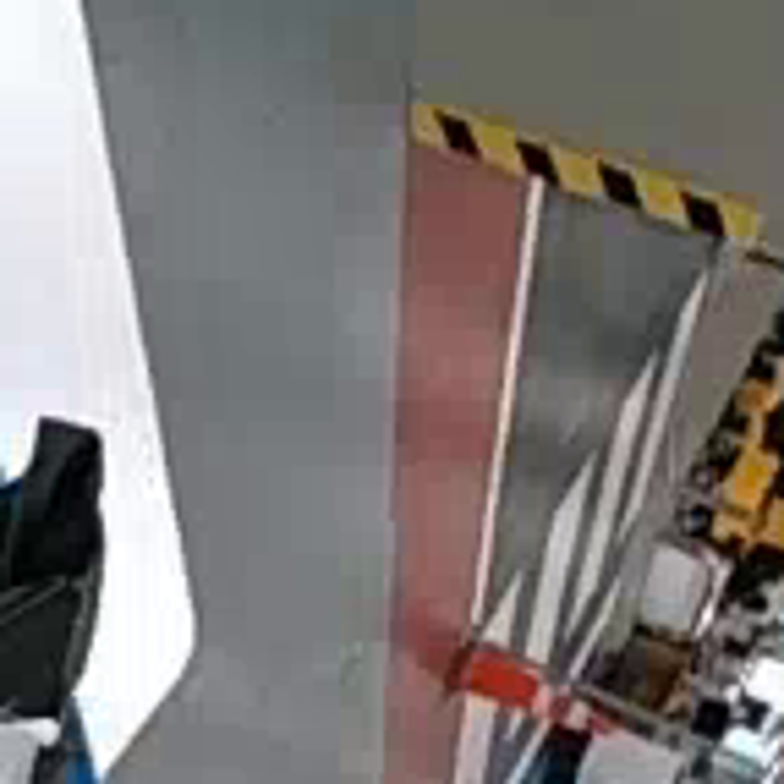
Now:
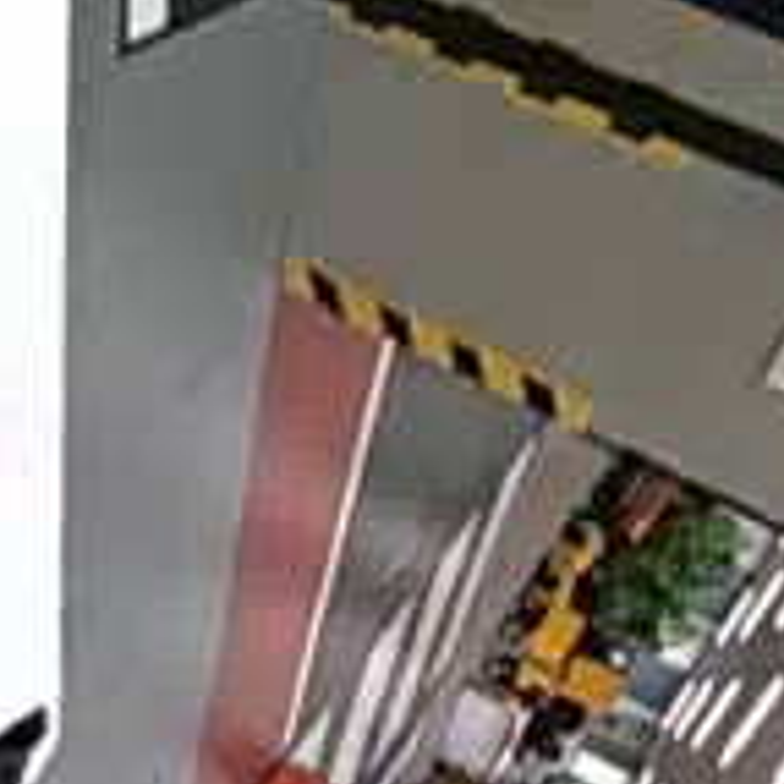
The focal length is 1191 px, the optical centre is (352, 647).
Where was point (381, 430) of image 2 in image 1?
[538, 284]
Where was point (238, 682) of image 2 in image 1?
[418, 564]
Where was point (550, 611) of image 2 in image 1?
[743, 454]
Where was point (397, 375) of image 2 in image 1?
[549, 221]
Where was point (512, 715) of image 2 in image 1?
[711, 569]
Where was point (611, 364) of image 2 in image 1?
[782, 165]
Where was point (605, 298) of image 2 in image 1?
[769, 89]
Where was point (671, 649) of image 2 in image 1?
out of view
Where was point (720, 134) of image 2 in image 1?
out of view
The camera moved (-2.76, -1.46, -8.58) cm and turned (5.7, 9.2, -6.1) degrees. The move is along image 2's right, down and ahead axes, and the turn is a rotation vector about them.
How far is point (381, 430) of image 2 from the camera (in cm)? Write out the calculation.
Same point in image 1: (538, 284)
Lens distortion: small
Without the rotation = (538, 284) rotated by (-5.7, -9.2, 6.1) degrees = (373, 425)
Shift in x = 373 − 381 = -8 px, too small to triangulate
Estimated depth ≈ 423.1 cm
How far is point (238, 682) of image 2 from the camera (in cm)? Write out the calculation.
Same point in image 1: (418, 564)
Lens distortion: small
Without the rotation = (418, 564) rotated by (-5.7, -9.2, 6.1) degrees = (229, 680)
Shift in x = 229 − 238 = -9 px, too small to triangulate
Estimated depth ≈ 421.1 cm
